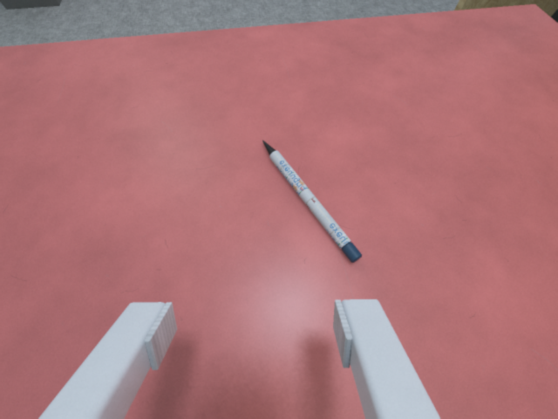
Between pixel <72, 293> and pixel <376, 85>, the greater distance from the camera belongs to pixel <376, 85>.
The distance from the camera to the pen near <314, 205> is 19 cm.
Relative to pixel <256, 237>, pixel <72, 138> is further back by 4 cm.
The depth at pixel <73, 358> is 15 cm.
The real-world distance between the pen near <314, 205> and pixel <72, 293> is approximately 17 cm.
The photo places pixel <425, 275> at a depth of 17 cm.
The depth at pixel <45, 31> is 165 cm.
